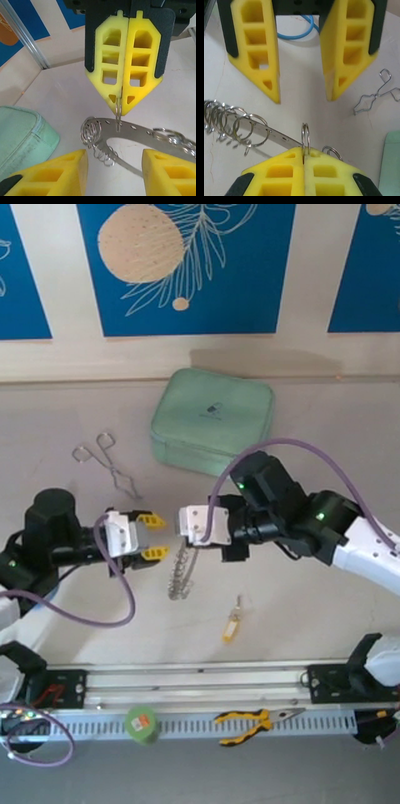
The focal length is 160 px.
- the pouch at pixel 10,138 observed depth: 354 mm
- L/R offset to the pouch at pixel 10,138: 230 mm left
